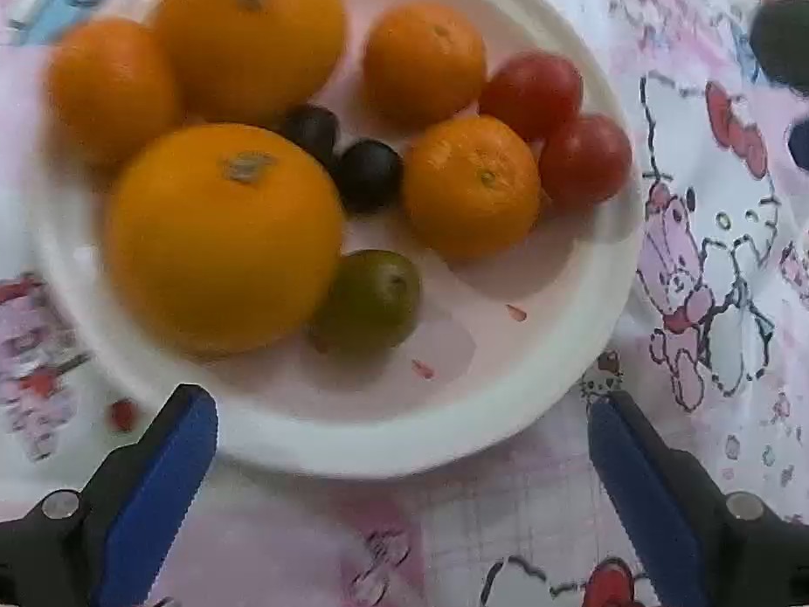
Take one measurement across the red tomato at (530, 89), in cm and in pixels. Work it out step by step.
Real size ≈ 3.0 cm
Edges: (498, 70), (574, 117)
Size in the image = √((574 − 498)² + (117 − 70)²) = 89 px
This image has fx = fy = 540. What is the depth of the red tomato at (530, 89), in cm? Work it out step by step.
Distance from the camera = focal length × real size ÷ size in the image = 540 × 3.0 ÷ 89 = 18.2 cm
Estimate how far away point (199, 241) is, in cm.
11.2
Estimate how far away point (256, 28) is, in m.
0.133
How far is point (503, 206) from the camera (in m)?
0.157
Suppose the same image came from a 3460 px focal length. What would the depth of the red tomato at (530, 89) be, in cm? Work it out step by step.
Distance from the camera = focal length × real size ÷ size in the image = 3460 × 3.0 ÷ 89 = 116.6 cm
